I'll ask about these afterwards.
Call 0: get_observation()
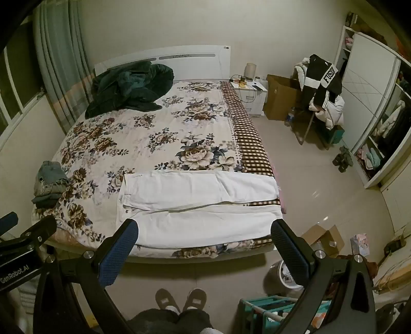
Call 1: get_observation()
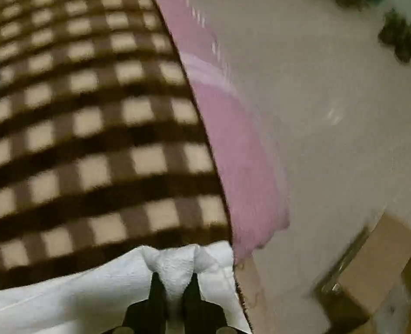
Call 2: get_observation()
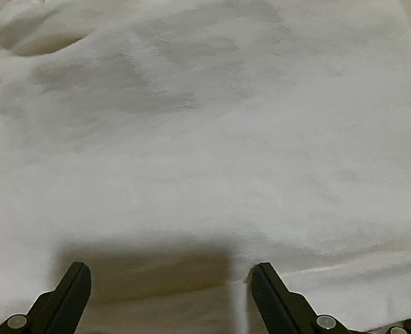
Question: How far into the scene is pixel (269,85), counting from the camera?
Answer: 0.13 m

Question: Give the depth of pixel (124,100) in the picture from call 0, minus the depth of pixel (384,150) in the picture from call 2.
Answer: 1.11 m

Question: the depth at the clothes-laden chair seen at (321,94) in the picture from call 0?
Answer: 1.27 m

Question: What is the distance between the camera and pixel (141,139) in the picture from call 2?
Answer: 0.13 m

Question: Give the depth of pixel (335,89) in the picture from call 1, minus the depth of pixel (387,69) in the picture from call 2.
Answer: 0.68 m

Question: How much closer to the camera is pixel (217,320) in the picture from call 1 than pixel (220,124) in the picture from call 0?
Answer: 1.04 m

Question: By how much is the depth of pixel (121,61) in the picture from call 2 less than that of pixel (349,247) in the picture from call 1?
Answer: 0.49 m

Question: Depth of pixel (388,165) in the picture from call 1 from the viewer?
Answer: 0.76 m

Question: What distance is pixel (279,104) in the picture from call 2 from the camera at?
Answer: 0.13 m

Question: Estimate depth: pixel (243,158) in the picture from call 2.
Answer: 0.13 m

